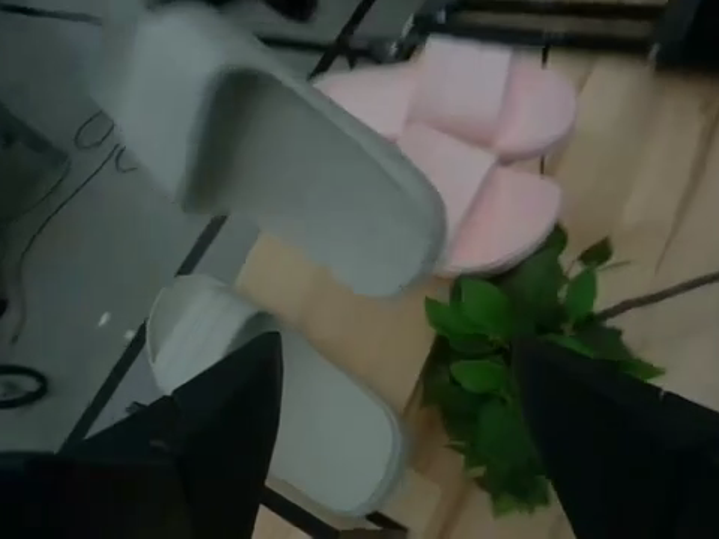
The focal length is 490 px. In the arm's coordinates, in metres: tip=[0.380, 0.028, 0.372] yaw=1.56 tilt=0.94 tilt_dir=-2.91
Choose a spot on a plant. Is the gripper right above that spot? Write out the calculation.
Plant: at (538, 301)
Spot straight below the gripper: (500, 507)
Error right in the image ≈ 0.047 m
Error up in the image ≈ 0.102 m
Image right, in the arm's axes = (cos(yaw), sin(yaw)) = (cos(1.56), sin(1.56)) = (0.011, 1.000)
Image up, in the arm's axes = (-sin(yaw), cos(yaw)) = (-1.000, 0.011)
Move = error right × image right + error up × image up = 0.047 × (0.011, 1.000) + 0.102 × (-1.000, 0.011) = (-0.101, 0.048) m
Target = tip + move = (0.380, 0.028) + (-0.101, 0.048) = (0.279, 0.076) m
Length of the move = √((-0.101)² + 0.048²) = 0.112 m
Lined up (within 0.02 m)? 0.112 ≥ 0.02, so no
